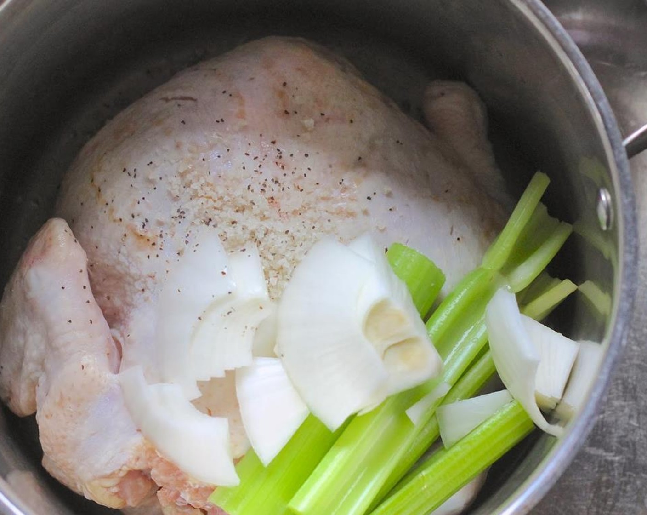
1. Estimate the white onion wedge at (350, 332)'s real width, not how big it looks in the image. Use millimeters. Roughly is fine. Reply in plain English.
That'd be about 61 mm.
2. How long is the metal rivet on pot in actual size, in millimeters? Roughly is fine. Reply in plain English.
About 15 mm.
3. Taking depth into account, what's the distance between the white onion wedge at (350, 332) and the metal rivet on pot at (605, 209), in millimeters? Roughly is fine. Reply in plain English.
Around 98 mm.
